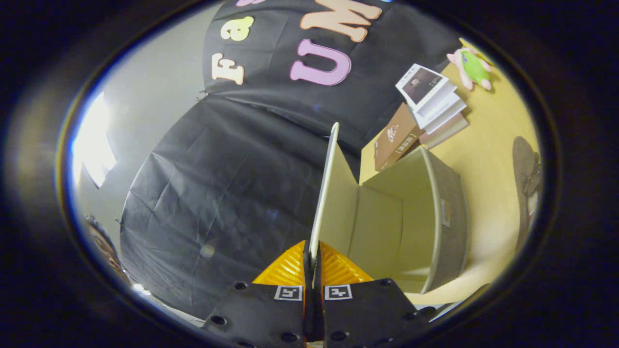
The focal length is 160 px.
Operator: Report the depth value at the surface at (251, 263). Answer in inches. Answer in a sentence.
Robot: Seen from the camera, the surface at (251, 263) lies at a depth of 24.1 inches.
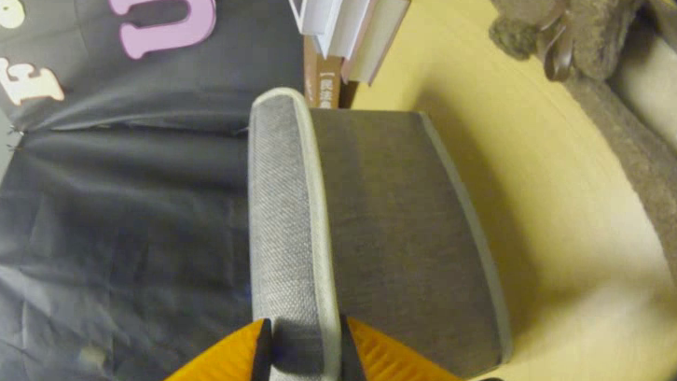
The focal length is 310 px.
Operator: Report the depth value at the surface at (167, 216). Answer in inches. Answer in a sentence.
Robot: Seen from the camera, the surface at (167, 216) lies at a depth of 32.5 inches.
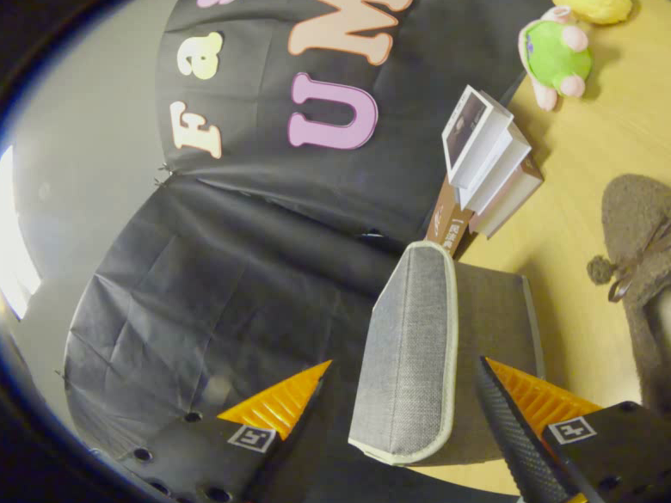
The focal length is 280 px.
Operator: Report the depth value at the surface at (438, 173). Answer in inches. Answer in a sentence.
Robot: Seen from the camera, the surface at (438, 173) lies at a depth of 34.9 inches.
